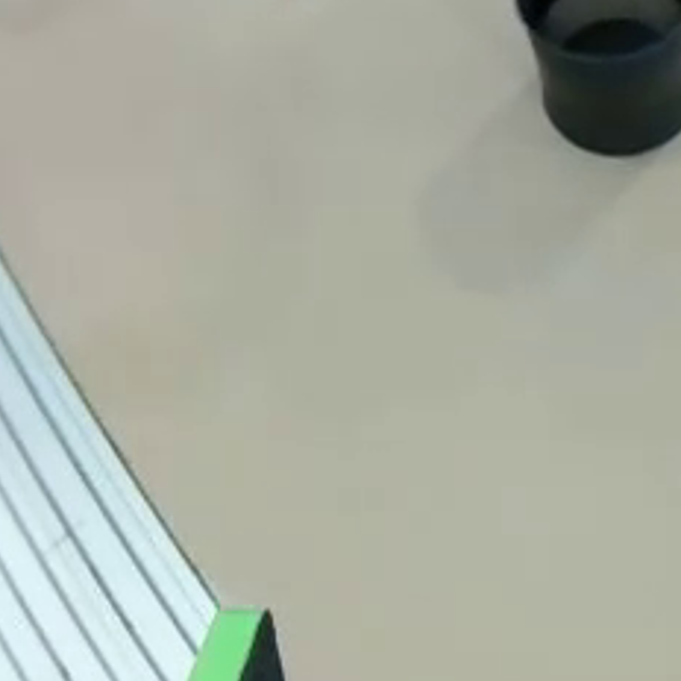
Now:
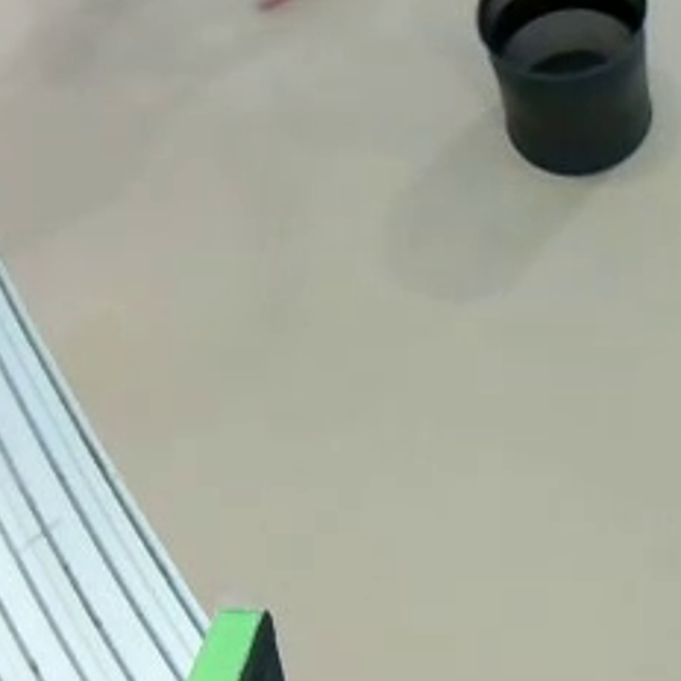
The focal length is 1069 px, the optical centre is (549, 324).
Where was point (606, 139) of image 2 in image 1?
[652, 119]
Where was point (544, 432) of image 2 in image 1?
[595, 434]
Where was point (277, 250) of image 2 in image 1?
[302, 242]
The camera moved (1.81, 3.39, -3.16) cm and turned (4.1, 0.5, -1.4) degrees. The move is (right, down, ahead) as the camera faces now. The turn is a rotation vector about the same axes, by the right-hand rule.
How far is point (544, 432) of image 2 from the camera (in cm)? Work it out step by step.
Match in image 1: (595, 434)
Lens distortion: small
Without the rotation = (595, 434) rotated by (-4.1, -0.5, 1.4) degrees = (582, 513)
Disparity in y = 513 - 432 = 81 px
Pixels from centre = 513 - 324 = 189 px
Depth = (focal length * move down - pixels from centre * move ahead) / disparity = (1069 * 3.39 - 189 * (-3.16)) / 81 = (3623.91 - (-597.24)) / 81 = 4221.15 / 81 = 52.1 cm
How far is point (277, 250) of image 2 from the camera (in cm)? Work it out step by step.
Match in image 1: (302, 242)
Lens distortion: small
Without the rotation = (302, 242) rotated by (-4.1, -0.5, 1.4) degrees = (294, 312)
Disparity in y = 312 - 250 = 62 px
Pixels from centre = 312 - 324 = -12 px
Depth = (focal length * move down - pixels from centre * move ahead) / disparity = (1069 * 3.39 - (-12) * (-3.16)) / 62 = (3623.91 - 37.92) / 62 = 3585.99 / 62 = 57.8 cm
